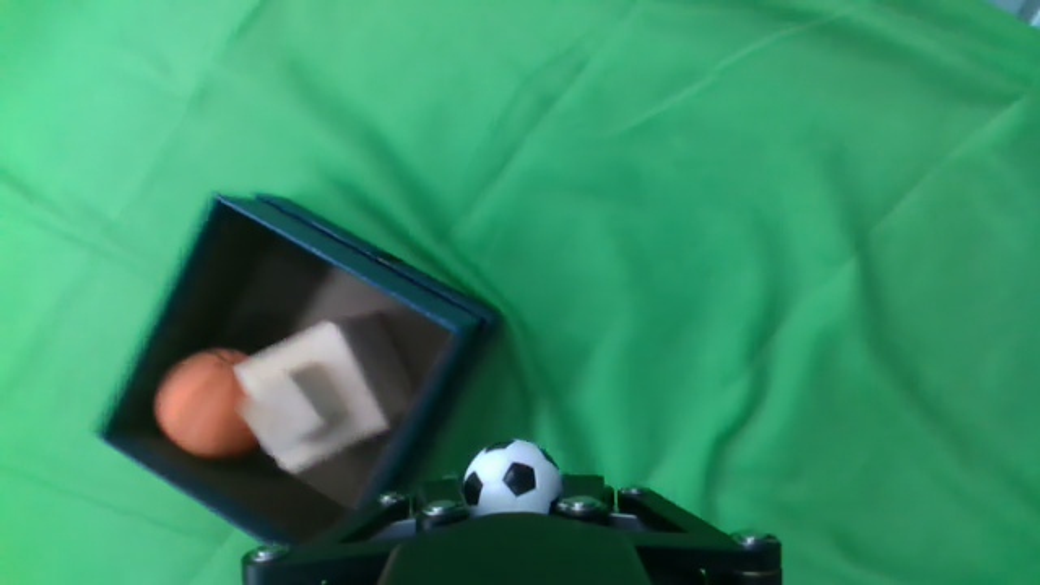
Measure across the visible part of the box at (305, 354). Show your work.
Physical size ≈ 16.0 cm
Opposite edges: (221, 515), (365, 242)
Size in pixels = √((365 − 221)² + (515 − 242)²) = 309 px
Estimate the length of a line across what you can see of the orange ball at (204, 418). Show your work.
Physical size ≈ 5.5 cm
Opposite edges: (197, 355), (209, 456)
Size in pixels = √((209 − 197)² + (456 − 355)²) = 102 px
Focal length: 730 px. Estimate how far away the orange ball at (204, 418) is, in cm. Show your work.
Depth = focal length × physical size ÷ size in pixels = 730 × 5.5 ÷ 102 = 39.4 cm
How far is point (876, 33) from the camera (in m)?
0.388
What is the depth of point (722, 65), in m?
0.401
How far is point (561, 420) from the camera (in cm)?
42.2
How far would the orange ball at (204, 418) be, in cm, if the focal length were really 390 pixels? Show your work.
Depth = focal length × physical size ÷ size in pixels = 390 × 5.5 ÷ 102 = 21.0 cm
